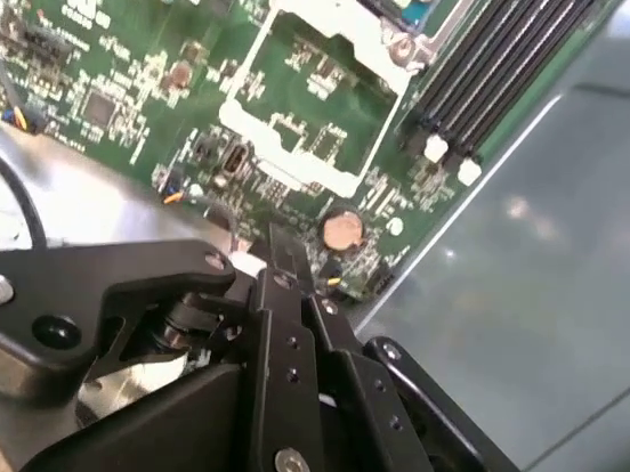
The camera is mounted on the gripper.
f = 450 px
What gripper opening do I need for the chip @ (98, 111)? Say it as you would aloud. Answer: eleven millimetres
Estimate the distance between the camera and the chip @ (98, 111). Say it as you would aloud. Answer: one hundred eighty-nine millimetres
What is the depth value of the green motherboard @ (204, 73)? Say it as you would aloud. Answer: one hundred eighty-six millimetres
